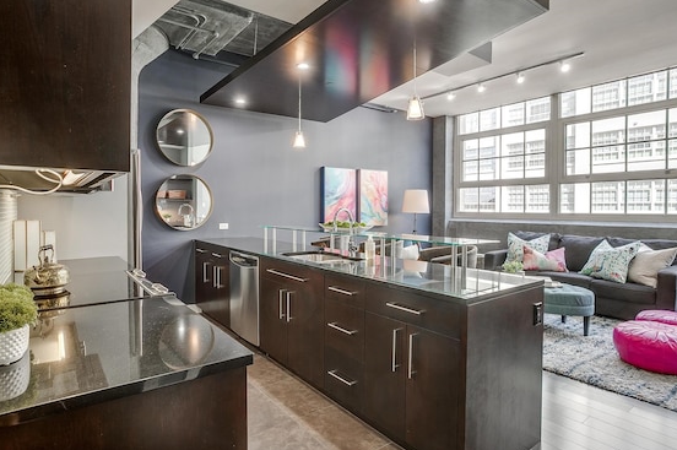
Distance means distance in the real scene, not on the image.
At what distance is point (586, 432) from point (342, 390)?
1491 millimetres

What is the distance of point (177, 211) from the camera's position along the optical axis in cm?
468

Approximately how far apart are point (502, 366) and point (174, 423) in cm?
161

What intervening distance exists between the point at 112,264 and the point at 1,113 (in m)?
2.59

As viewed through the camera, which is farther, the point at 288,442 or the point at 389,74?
the point at 389,74

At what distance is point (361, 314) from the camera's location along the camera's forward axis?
2399mm

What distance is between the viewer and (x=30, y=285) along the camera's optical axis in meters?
2.05

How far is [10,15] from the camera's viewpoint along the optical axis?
73 centimetres

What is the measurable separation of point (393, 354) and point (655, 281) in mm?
4123

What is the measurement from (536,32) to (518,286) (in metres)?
3.25

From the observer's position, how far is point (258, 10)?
3270mm

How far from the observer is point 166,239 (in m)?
4.62

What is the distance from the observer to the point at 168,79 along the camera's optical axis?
4529 mm

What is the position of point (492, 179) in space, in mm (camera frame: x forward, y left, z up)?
(7435, -2861, 856)

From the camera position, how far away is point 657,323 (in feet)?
11.9

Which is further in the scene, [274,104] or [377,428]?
[274,104]

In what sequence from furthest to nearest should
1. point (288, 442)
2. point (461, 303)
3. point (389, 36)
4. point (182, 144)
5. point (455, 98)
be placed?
1. point (455, 98)
2. point (182, 144)
3. point (389, 36)
4. point (288, 442)
5. point (461, 303)

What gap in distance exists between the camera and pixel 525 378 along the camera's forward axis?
2.19 meters

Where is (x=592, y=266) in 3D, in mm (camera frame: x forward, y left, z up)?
(5256, -3290, -535)

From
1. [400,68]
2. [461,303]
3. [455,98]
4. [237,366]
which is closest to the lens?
[237,366]

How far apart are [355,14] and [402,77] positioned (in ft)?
5.37

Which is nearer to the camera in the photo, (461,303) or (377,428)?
(461,303)

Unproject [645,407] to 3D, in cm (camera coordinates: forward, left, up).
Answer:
(277, -206, -123)
